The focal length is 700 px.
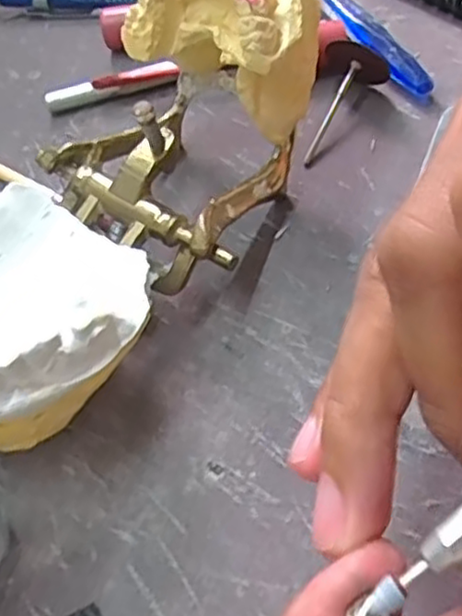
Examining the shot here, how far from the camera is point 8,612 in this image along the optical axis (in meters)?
0.185

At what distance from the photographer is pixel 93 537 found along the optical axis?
19.1 cm

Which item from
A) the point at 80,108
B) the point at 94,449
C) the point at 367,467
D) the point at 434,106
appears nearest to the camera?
the point at 367,467

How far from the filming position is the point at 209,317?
0.217m

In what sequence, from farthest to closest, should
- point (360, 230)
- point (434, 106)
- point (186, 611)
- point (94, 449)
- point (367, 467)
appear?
point (434, 106)
point (360, 230)
point (94, 449)
point (186, 611)
point (367, 467)

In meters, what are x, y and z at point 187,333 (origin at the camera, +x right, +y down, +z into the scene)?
(-0.012, 0.007, 0.215)

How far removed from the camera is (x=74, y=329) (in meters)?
0.171

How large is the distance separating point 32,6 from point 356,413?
0.259 metres

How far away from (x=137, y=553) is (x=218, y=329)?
62 mm

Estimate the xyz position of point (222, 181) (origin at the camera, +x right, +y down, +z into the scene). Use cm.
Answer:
(-0.3, -4.4, 24.3)

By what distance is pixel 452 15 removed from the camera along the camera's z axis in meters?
0.268

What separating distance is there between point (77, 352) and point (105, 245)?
37 millimetres

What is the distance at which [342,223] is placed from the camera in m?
0.226

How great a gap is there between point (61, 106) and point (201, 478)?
154 mm

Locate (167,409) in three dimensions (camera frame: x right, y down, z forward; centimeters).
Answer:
(-1.7, 2.7, 20.4)

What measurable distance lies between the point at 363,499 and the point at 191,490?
76 mm

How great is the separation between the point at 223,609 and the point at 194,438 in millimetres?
41

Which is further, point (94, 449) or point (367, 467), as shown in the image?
point (94, 449)

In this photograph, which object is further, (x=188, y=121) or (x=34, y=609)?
(x=188, y=121)

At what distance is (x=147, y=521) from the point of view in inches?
7.49

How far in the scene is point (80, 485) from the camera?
0.649ft

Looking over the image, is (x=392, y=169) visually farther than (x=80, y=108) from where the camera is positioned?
No

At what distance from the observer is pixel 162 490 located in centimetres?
19.3
